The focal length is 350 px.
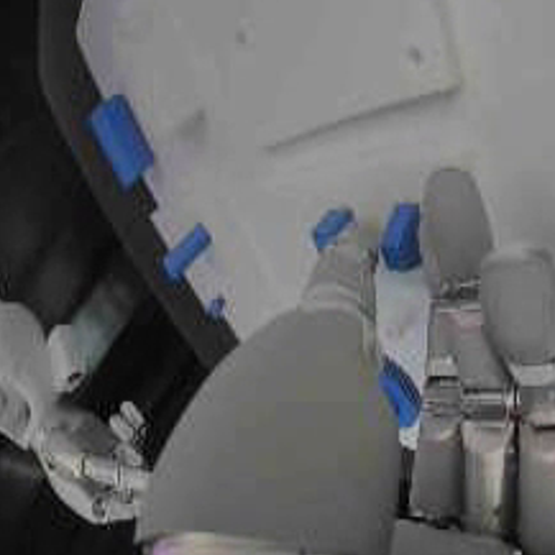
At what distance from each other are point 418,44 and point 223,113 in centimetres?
12.7

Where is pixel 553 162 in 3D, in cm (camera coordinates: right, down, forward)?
(7.9, -3.1, 7.9)

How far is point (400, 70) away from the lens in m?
0.10

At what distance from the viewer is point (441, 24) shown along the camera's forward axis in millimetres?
82

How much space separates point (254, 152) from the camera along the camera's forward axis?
19.2 cm

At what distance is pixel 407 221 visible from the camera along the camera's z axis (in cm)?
11.7

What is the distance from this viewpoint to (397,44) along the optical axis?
0.313 ft

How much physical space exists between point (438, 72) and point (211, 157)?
0.17 metres

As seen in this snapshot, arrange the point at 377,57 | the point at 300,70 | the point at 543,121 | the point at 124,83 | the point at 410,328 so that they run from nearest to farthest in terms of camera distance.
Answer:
1. the point at 543,121
2. the point at 377,57
3. the point at 300,70
4. the point at 410,328
5. the point at 124,83

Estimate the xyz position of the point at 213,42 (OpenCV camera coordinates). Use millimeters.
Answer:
(-37, -93, 166)

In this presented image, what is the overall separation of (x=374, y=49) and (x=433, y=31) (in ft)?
0.07

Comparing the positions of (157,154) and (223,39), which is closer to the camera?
(223,39)

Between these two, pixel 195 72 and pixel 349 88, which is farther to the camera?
pixel 195 72

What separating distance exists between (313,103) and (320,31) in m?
0.02

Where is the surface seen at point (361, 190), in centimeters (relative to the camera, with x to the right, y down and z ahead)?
(3.5, -3.1, 14.8)

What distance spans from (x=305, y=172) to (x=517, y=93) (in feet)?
0.35

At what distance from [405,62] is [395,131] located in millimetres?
26

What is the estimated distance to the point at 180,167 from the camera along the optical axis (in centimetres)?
27.5

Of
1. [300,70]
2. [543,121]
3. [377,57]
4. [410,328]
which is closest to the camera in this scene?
[543,121]

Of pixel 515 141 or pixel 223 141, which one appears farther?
pixel 223 141

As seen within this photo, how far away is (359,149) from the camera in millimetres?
137

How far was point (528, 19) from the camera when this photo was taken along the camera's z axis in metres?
0.07

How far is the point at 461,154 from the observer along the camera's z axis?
104mm
